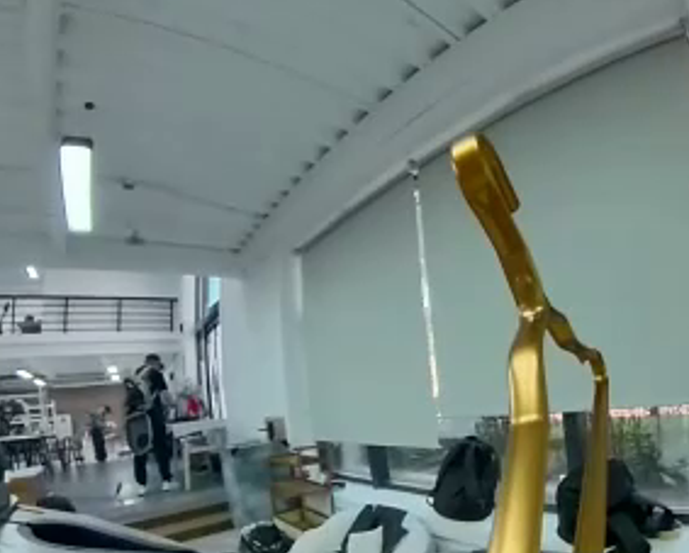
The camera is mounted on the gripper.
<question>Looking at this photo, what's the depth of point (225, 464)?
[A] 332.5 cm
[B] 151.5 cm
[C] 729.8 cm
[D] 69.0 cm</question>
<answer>A</answer>
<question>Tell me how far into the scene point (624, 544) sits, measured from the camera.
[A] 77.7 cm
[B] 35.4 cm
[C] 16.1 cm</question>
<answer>A</answer>
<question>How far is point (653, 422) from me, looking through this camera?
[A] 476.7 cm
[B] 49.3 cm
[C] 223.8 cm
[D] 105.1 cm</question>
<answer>D</answer>
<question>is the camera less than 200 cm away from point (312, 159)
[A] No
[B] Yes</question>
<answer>A</answer>
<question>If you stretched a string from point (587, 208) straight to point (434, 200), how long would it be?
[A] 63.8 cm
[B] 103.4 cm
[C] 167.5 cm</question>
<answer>B</answer>
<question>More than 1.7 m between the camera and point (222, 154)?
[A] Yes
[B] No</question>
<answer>A</answer>
